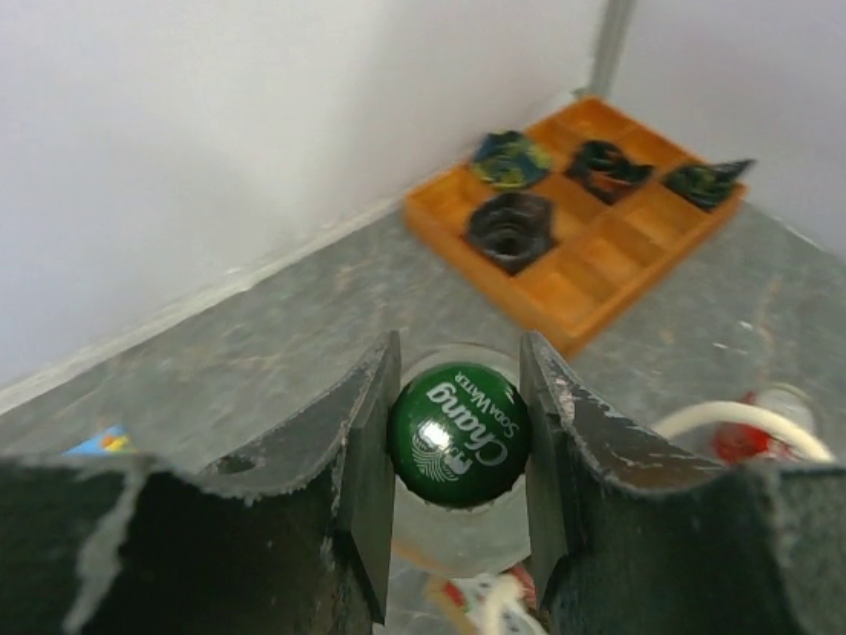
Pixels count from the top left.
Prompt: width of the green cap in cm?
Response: 2.0

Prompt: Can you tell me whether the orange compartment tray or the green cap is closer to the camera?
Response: green cap

